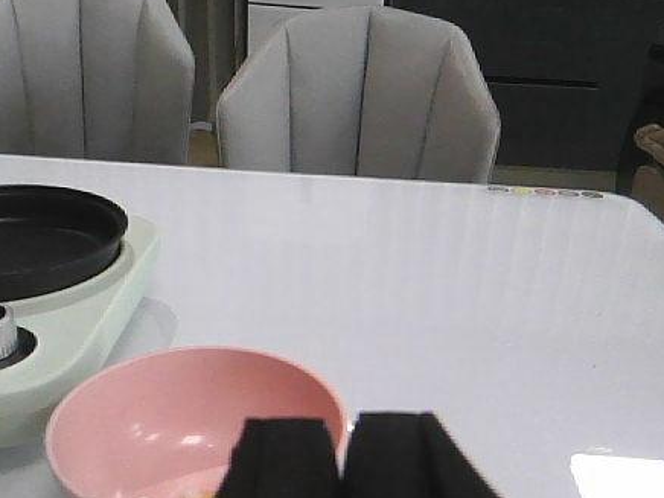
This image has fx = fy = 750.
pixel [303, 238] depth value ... 28 inches
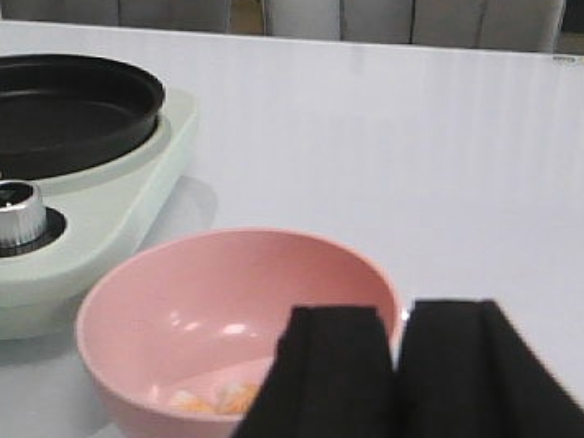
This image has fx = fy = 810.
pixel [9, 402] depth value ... 15 inches
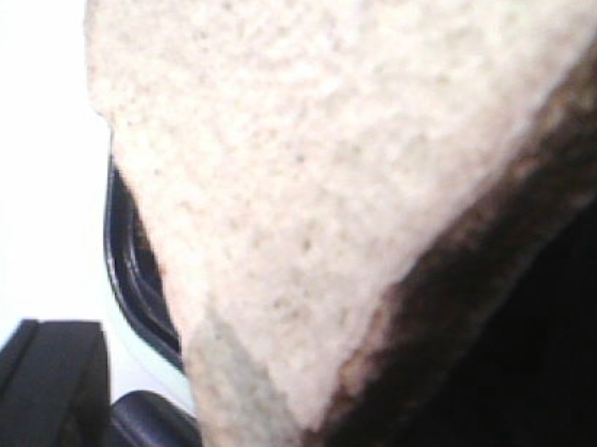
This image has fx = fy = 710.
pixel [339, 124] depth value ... 4 inches
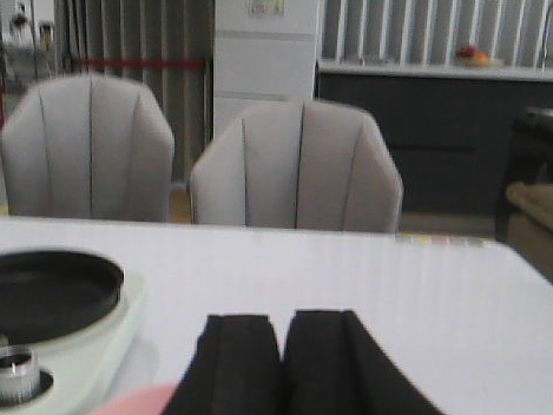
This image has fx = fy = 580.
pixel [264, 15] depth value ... 123 inches
